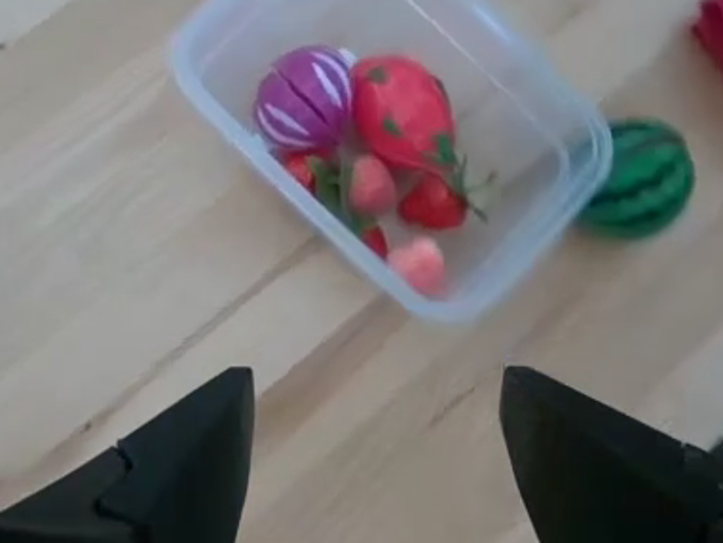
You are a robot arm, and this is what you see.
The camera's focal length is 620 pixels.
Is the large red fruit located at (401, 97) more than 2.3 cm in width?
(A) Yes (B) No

(A)

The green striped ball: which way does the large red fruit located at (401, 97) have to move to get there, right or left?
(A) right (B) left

(A)

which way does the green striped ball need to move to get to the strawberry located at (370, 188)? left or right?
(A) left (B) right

(A)

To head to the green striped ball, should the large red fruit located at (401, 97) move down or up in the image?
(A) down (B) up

(A)

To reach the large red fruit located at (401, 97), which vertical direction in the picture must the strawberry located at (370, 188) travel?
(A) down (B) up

(B)

